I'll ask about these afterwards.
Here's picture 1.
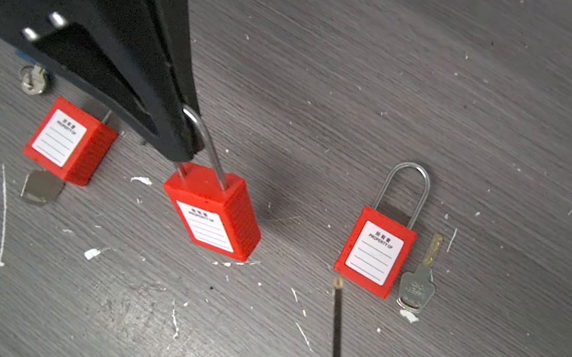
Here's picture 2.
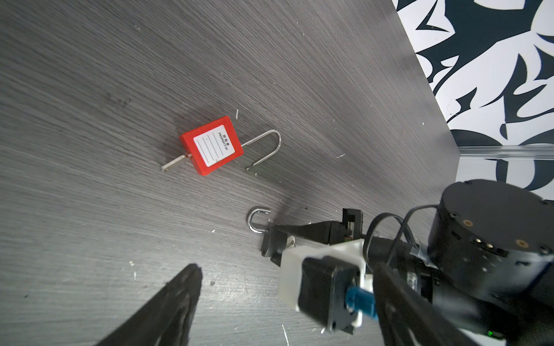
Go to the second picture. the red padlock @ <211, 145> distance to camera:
7.0 inches.
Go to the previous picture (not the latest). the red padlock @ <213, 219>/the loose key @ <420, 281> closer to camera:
The red padlock.
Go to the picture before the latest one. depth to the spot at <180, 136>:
6.5 inches.
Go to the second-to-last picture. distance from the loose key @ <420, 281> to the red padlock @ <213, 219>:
5.5 inches.
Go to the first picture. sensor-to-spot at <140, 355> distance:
9.9 inches.
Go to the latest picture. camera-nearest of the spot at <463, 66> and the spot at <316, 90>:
The spot at <316, 90>.
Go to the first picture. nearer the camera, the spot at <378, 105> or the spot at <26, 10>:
The spot at <26, 10>.
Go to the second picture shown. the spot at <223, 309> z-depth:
8.5 inches.
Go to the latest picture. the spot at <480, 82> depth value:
20.5 inches.
